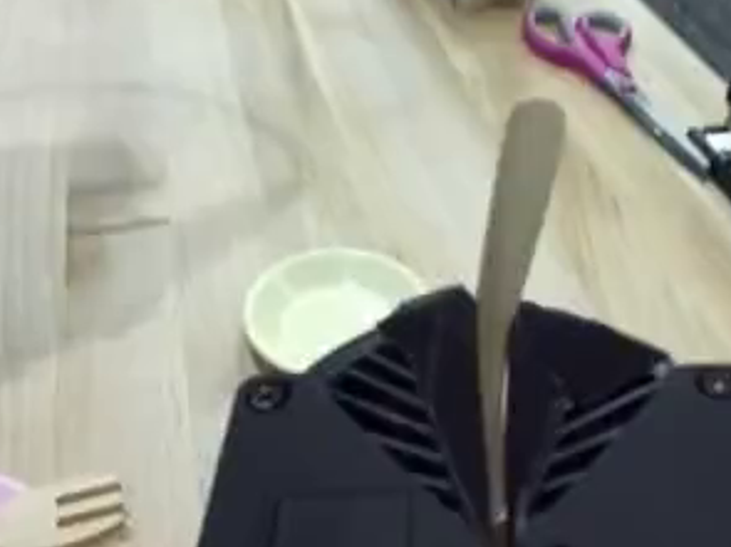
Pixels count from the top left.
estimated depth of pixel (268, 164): 19.2 in
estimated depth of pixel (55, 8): 24.1 in
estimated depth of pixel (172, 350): 15.1 in
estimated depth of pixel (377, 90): 21.7 in
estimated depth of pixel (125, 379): 14.6 in
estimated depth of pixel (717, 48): 97.7 in
